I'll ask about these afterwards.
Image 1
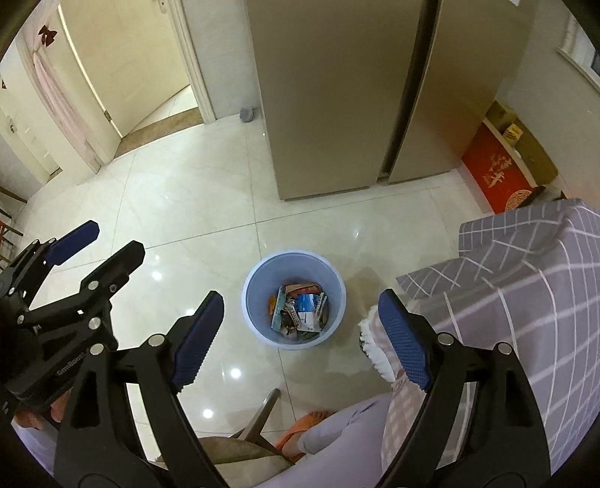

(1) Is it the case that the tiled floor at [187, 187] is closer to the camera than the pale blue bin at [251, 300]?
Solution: no
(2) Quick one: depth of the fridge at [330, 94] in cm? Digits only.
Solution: 52.8
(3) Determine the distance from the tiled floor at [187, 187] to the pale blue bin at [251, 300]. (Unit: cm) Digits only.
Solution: 72.8
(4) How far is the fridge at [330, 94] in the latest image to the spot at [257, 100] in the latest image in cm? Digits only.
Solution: 86.7
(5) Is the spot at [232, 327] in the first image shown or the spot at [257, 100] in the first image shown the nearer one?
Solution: spot at [232, 327] in the first image shown
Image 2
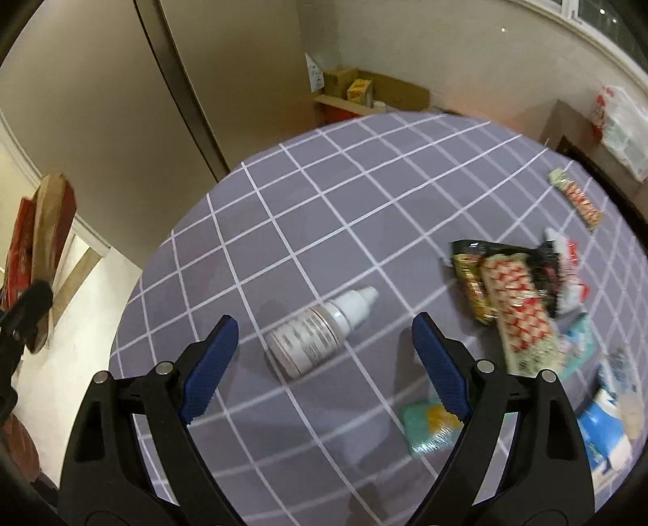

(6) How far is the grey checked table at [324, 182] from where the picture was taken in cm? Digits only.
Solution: 16.8
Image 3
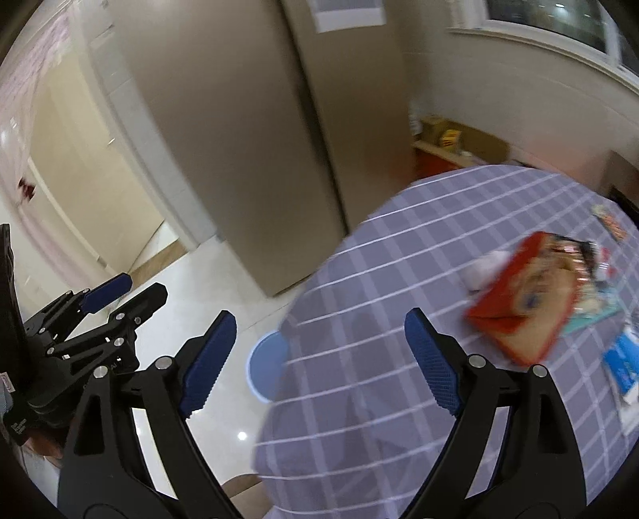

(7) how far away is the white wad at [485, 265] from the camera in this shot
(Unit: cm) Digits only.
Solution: 17.8
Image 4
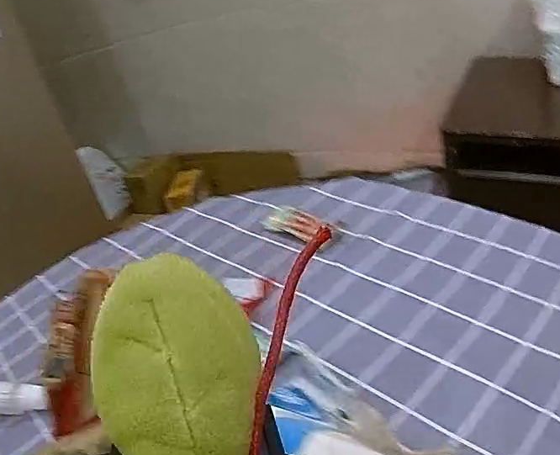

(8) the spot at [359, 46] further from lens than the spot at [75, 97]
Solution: no
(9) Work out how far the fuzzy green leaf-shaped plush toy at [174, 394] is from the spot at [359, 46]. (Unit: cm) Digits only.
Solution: 112.5
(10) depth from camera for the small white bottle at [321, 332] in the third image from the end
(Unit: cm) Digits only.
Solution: 10.5
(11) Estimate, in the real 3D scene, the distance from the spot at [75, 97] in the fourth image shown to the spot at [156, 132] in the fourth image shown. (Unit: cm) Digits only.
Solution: 34.1
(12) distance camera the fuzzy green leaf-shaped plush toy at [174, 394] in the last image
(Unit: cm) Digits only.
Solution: 9.2
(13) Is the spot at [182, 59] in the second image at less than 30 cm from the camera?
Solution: no
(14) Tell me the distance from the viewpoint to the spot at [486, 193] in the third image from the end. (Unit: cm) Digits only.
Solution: 15.1
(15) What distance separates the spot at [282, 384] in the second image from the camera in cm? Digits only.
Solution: 10.5
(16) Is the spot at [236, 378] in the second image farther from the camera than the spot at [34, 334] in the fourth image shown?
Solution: no
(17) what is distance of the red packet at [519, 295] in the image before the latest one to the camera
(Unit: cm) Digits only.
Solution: 12.9
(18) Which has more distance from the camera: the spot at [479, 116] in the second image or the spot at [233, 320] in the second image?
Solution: spot at [479, 116] in the second image
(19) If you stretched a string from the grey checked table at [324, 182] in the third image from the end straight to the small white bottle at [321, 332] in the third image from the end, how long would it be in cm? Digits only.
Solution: 10.3
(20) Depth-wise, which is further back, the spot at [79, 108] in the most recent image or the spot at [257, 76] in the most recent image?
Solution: spot at [79, 108] in the most recent image
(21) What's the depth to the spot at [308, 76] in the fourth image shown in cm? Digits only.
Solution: 121.3
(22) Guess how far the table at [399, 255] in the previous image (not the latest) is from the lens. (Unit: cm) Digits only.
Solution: 22.9
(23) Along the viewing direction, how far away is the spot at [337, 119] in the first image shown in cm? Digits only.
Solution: 61.1
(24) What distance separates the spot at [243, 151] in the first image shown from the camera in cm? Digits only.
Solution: 109.3
